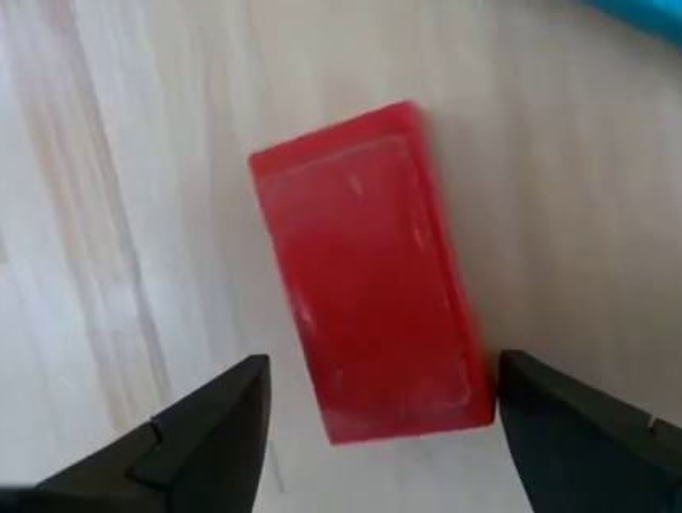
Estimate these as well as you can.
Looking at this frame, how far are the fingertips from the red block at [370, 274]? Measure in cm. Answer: 2.8
